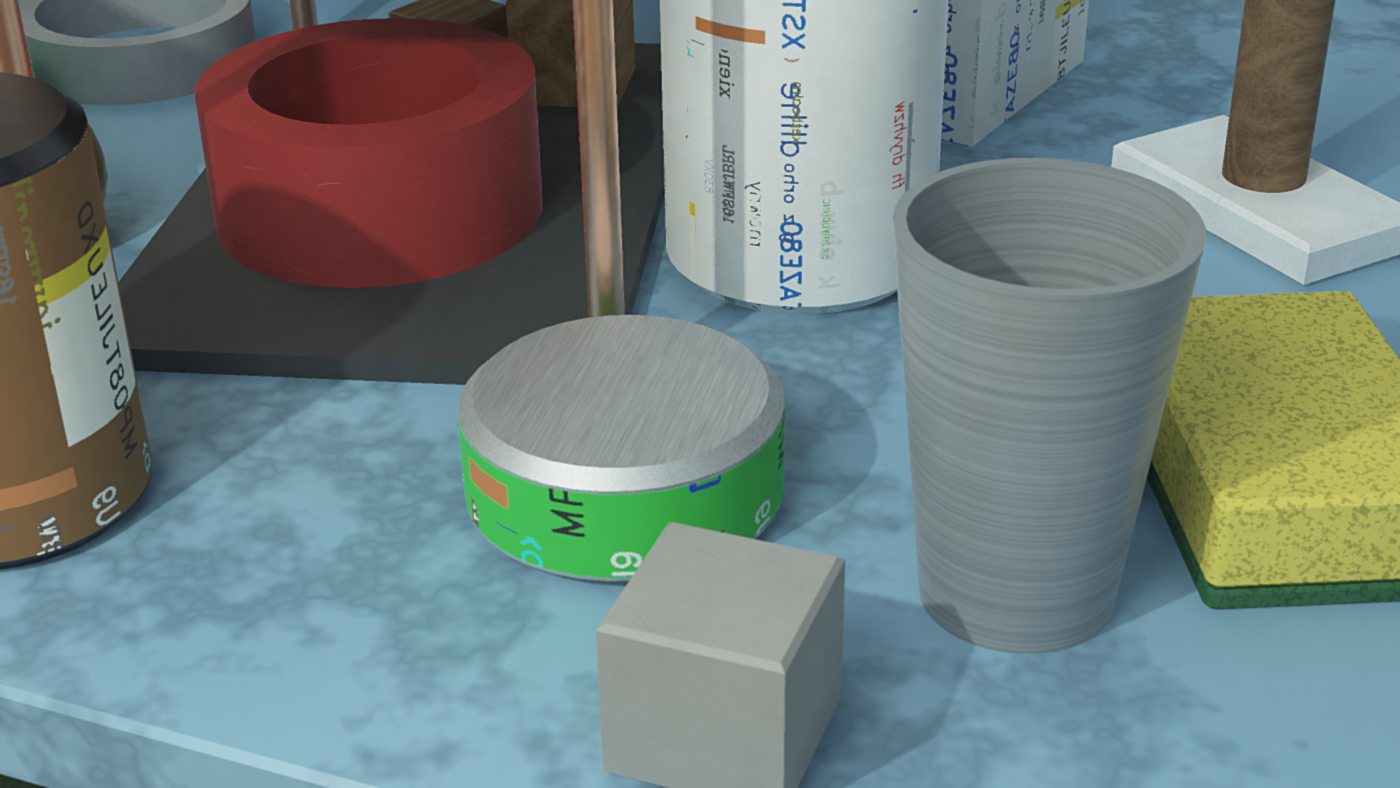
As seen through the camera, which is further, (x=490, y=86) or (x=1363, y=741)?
(x=490, y=86)

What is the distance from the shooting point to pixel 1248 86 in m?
0.637

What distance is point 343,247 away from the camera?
610mm

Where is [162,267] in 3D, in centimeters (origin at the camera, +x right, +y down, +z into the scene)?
(-17.3, -4.1, 63.1)

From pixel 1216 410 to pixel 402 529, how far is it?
21.3 centimetres

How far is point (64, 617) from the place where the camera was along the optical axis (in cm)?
48.7

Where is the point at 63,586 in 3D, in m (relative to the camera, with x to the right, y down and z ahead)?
(-0.161, 0.049, 0.498)

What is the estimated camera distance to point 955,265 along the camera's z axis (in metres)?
0.469

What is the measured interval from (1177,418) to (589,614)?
6.20 inches

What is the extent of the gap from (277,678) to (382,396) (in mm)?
129

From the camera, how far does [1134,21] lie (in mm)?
828

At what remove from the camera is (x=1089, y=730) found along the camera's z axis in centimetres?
44.6

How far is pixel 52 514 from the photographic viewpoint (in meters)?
0.499

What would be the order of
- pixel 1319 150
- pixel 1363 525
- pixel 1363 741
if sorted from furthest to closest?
pixel 1319 150 → pixel 1363 525 → pixel 1363 741

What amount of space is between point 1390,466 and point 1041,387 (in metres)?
0.112

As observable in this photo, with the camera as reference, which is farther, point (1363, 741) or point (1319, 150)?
point (1319, 150)

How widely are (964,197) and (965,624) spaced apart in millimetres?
102

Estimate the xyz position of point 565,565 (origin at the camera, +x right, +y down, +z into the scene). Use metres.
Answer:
(-0.034, 0.043, 0.490)

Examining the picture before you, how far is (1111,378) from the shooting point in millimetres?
423

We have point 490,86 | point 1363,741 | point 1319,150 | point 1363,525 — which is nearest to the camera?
point 1363,741

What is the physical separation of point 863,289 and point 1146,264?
15.9 centimetres

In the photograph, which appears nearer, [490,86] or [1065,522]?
[1065,522]

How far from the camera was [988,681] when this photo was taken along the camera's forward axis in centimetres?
46.1
